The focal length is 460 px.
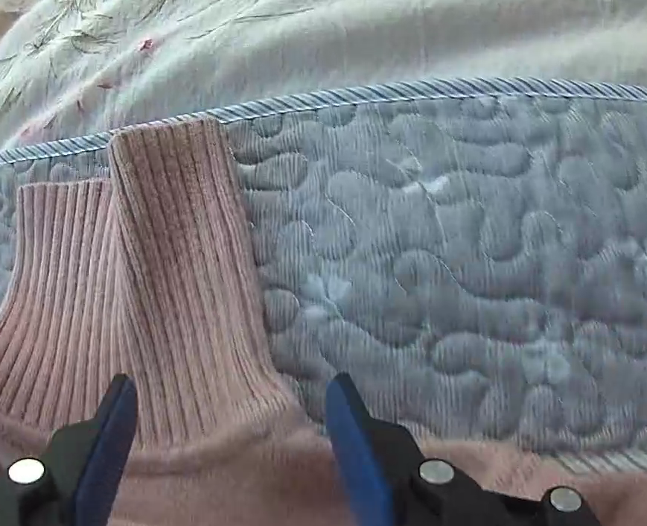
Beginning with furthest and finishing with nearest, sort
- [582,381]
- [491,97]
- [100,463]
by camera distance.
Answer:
[491,97] → [582,381] → [100,463]

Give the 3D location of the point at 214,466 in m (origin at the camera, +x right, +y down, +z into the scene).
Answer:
(-0.040, 0.079, 0.162)

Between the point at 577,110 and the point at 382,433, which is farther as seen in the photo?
the point at 577,110

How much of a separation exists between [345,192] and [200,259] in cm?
6.9

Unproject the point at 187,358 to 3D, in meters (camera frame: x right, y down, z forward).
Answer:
(-0.056, 0.040, 0.183)

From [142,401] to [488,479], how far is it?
0.143 metres

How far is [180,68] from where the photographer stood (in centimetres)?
23.5

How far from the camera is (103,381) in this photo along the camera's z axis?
7.37 inches

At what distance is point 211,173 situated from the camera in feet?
0.669

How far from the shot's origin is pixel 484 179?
18.1 cm

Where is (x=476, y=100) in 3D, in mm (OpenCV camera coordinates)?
(72, -73, 193)

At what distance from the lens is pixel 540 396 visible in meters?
0.150

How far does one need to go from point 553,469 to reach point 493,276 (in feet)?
0.248

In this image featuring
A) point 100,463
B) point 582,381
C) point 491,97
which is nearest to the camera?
point 100,463

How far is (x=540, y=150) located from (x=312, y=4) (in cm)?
14.8

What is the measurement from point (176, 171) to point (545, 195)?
0.533 ft

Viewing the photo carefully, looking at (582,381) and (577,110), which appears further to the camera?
(577,110)

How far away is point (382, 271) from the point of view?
0.595 ft

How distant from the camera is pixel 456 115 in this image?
194mm

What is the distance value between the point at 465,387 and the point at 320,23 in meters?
0.191

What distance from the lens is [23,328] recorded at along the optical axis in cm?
20.1

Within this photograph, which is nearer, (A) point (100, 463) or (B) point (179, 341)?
(A) point (100, 463)

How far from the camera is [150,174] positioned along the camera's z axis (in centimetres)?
19.4
